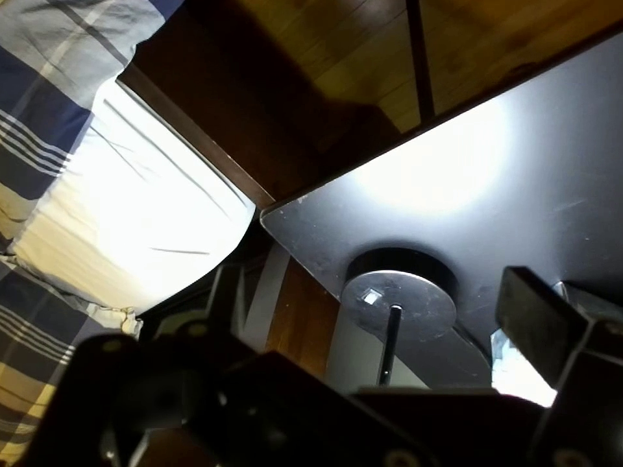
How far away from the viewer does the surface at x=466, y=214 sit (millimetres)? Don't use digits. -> Four hundred forty-five millimetres.
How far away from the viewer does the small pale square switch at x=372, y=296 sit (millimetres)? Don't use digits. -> Four hundred ninety-seven millimetres.
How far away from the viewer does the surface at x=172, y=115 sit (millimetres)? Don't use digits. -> Six hundred eighty-two millimetres.
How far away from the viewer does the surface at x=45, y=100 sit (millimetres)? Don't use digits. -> Five hundred sixty-four millimetres.
